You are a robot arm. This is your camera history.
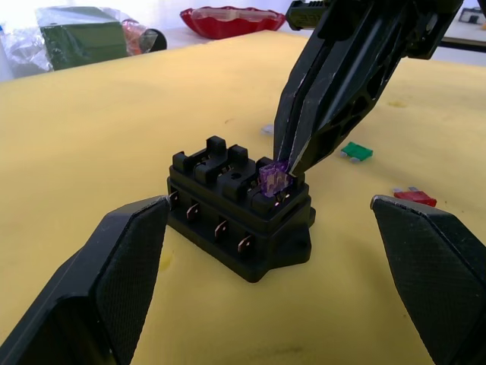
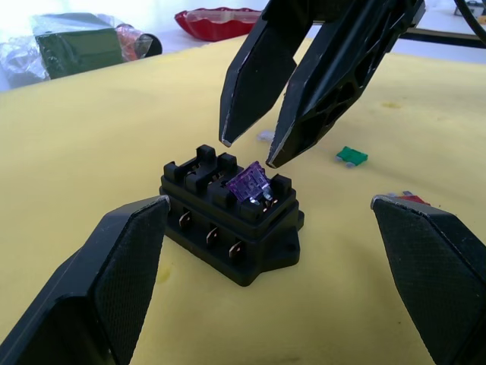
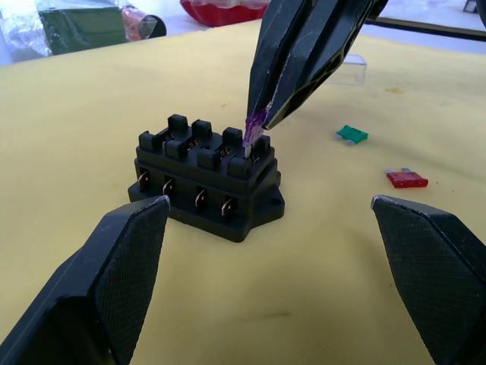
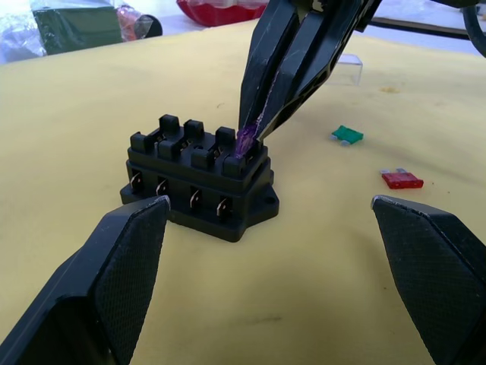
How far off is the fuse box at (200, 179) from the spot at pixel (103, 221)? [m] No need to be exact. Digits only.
0.06
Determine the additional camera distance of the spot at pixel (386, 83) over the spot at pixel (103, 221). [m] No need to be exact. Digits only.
0.25
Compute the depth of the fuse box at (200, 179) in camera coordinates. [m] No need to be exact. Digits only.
0.14
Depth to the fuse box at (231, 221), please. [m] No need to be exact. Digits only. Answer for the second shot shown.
0.13
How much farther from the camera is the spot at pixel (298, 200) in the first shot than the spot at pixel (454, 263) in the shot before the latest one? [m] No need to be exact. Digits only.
0.07
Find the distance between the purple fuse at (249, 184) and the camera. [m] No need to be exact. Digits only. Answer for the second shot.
0.13
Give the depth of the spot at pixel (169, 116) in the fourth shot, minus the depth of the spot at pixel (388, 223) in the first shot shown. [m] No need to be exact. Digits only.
0.05
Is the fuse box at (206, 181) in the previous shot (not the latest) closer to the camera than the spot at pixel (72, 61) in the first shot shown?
Yes.
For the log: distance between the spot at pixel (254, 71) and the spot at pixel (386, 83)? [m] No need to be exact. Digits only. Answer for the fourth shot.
0.26
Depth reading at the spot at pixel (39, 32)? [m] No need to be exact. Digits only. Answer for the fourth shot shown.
0.42
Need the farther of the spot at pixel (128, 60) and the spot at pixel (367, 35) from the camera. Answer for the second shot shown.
spot at pixel (128, 60)
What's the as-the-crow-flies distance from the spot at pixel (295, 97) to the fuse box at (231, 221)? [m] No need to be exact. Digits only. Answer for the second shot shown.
0.06
